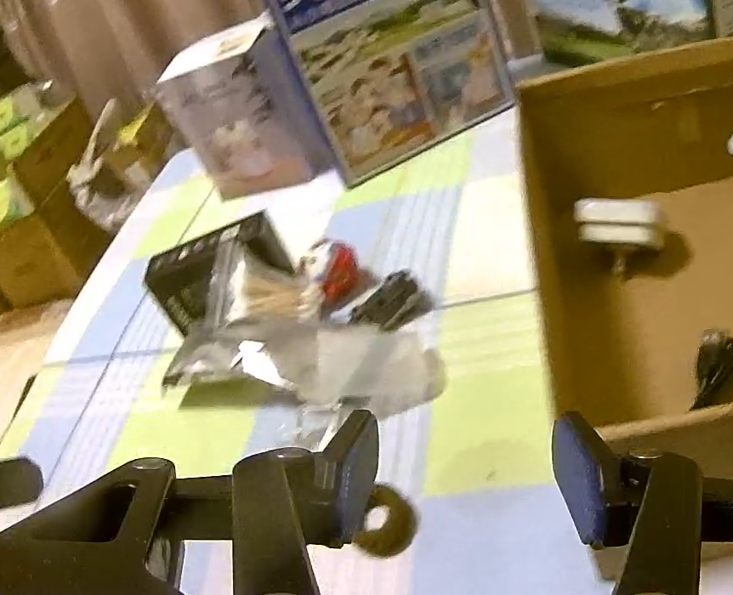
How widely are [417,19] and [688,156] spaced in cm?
31.3

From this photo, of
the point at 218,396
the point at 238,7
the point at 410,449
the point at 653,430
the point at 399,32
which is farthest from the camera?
the point at 238,7

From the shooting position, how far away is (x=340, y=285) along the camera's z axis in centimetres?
54.7

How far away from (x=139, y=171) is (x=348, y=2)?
0.896 metres

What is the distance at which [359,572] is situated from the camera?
1.167 feet

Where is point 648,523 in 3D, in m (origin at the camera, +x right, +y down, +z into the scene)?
(0.034, 0.029, 0.070)

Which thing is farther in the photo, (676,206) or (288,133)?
(288,133)

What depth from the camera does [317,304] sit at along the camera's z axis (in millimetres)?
541

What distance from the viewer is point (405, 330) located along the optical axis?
1.652 feet

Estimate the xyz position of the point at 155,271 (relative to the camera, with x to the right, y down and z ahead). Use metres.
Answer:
(-0.195, -0.022, 0.565)

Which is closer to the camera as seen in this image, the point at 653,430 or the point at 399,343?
the point at 653,430

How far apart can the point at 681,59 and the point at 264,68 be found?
0.434 meters

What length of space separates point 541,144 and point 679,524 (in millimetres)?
454

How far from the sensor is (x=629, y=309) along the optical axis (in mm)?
420

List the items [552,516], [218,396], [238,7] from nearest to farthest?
[552,516] < [218,396] < [238,7]

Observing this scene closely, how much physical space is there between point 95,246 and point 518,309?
4.210 feet

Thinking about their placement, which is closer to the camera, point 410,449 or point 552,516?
point 552,516

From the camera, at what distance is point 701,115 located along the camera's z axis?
0.442 metres

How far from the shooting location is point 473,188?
0.613 metres

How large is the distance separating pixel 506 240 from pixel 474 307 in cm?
8.1

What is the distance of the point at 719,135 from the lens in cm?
45.2

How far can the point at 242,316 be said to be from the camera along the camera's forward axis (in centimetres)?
52.6

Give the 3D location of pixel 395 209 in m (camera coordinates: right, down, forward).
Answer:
(0.029, -0.088, 0.636)
